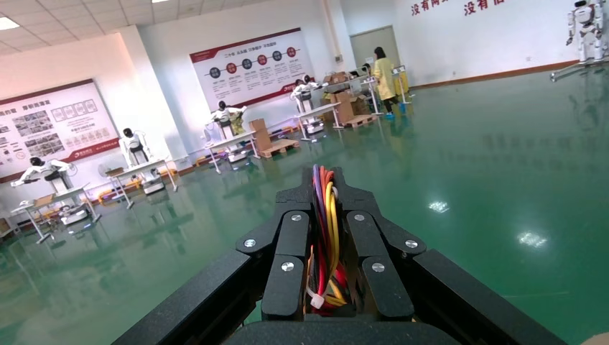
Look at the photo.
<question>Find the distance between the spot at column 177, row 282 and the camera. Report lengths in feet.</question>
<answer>11.5 feet</answer>
